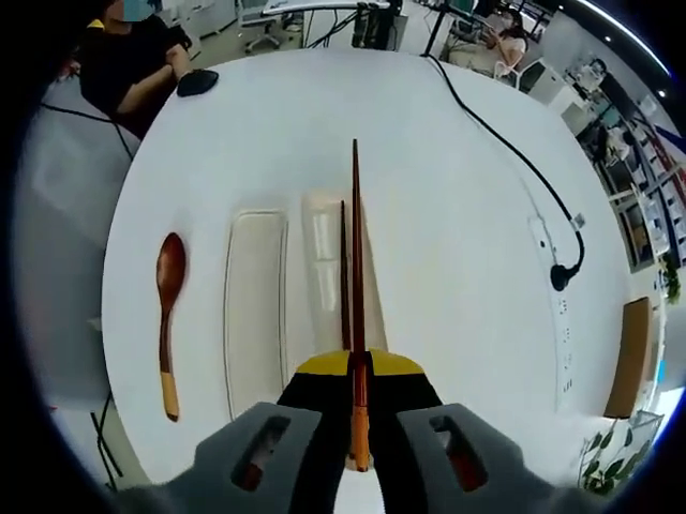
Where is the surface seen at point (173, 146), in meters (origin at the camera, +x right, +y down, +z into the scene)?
(-0.255, -0.146, 0.216)

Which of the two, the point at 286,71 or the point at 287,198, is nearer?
the point at 287,198

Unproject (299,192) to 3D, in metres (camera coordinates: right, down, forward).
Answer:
(-0.053, -0.056, 0.210)

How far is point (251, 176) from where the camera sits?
8.28 inches

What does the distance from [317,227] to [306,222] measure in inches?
0.49

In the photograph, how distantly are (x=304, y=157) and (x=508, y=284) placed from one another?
0.858 feet

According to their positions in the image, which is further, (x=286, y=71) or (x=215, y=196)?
(x=286, y=71)

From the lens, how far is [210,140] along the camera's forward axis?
0.731 feet

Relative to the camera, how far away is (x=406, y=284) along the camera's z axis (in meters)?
0.193

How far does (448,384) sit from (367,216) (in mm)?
175

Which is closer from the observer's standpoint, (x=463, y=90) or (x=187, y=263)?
(x=187, y=263)

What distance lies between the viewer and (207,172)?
0.678ft

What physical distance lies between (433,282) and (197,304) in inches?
8.45

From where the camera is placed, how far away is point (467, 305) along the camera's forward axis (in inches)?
7.59

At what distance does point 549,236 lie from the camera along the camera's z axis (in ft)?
0.790

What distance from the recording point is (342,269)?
0.185 meters

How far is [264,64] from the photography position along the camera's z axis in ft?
0.981

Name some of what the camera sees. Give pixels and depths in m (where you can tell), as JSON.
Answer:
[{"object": "white table", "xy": [461, 278], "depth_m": 0.201}, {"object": "tan tray", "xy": [322, 241], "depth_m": 0.192}, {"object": "power strip", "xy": [564, 332]}, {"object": "wooden spoon", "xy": [168, 311], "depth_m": 0.150}, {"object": "black cable", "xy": [504, 139]}, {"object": "pale flat tray", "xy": [255, 321], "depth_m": 0.165}]
